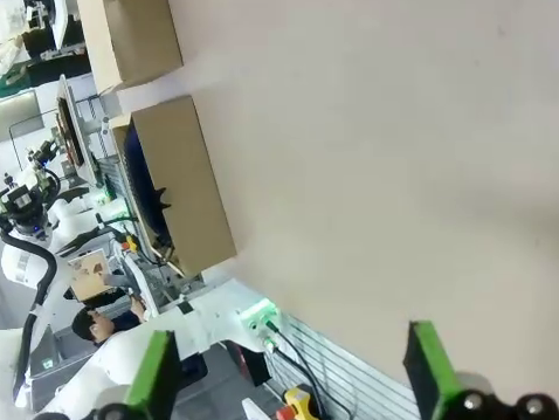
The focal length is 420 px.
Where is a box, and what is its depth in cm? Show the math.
Pixel: (168, 130)
Edge pixels: (150, 108), (198, 271)
Apparent span = sqrt((198 - 150)**2 + (271 - 108)**2) = 170 px
Physical span ~ 23.4 cm
Depth = focal length * physical span / apparent span = 420 * 23.4 / 170 = 57.8 cm
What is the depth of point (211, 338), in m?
0.862
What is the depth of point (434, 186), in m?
0.259
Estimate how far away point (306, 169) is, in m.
0.378
